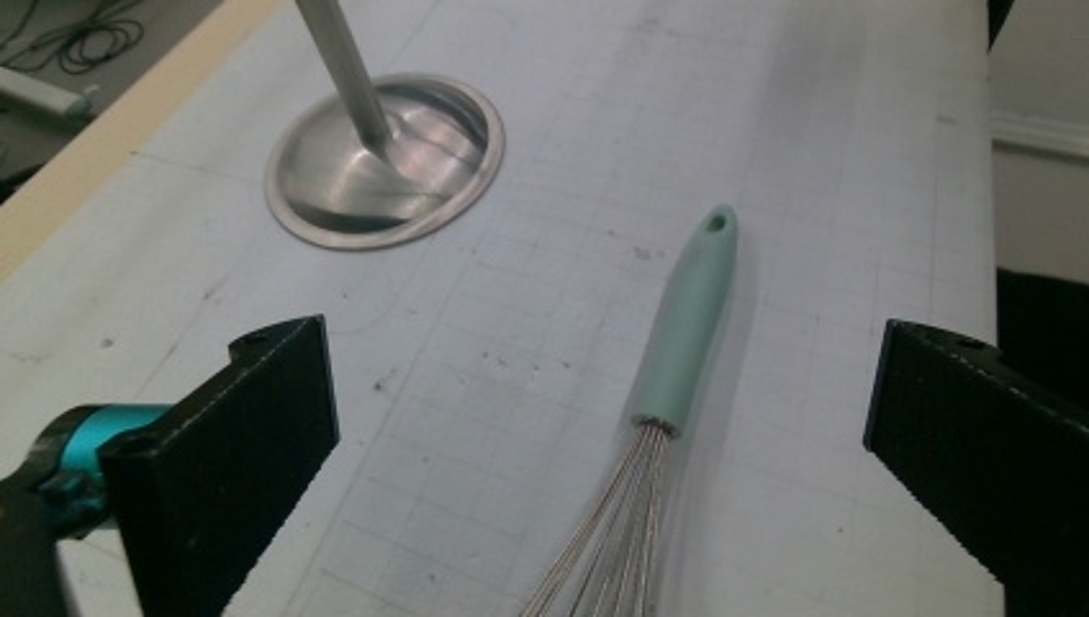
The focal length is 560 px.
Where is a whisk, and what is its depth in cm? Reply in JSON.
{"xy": [615, 590], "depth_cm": 21.3}
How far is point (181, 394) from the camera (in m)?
0.273
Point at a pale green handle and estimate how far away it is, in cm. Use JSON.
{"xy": [697, 289], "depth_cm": 24.9}
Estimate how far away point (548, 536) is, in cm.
22.5
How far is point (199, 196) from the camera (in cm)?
34.2
